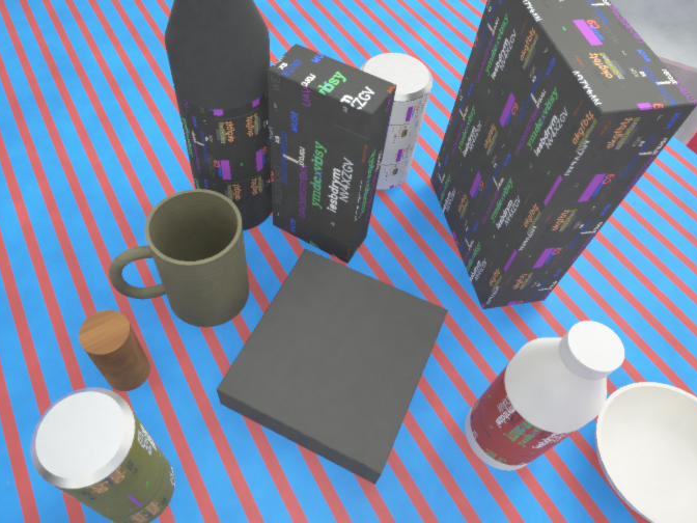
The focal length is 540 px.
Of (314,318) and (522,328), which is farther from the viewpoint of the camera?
(522,328)

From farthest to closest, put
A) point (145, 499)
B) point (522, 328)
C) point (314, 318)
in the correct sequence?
point (522, 328) → point (314, 318) → point (145, 499)

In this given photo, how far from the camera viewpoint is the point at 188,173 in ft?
1.832

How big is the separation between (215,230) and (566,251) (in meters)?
0.288

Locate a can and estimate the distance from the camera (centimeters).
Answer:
(103, 457), 27.0 centimeters

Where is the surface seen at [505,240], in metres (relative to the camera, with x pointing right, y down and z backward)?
(0.124, -0.017, -0.440)

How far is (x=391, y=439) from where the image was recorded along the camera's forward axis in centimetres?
39.1

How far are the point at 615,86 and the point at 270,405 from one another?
30.5 centimetres

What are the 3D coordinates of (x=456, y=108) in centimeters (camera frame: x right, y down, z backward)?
(9.7, -13.8, -49.5)

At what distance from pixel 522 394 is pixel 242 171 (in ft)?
0.914

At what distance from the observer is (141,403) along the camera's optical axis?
0.420m

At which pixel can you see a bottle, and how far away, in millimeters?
(544, 395), 327 millimeters

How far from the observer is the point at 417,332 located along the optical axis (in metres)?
0.442

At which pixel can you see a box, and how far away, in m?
[549, 139], 0.365 m

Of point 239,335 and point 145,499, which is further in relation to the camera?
point 239,335

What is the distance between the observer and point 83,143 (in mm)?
569

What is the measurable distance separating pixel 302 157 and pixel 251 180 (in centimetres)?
6.3

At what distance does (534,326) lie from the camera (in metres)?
0.494

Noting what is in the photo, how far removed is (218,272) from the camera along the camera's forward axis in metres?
0.402

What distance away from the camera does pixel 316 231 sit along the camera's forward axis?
500 mm
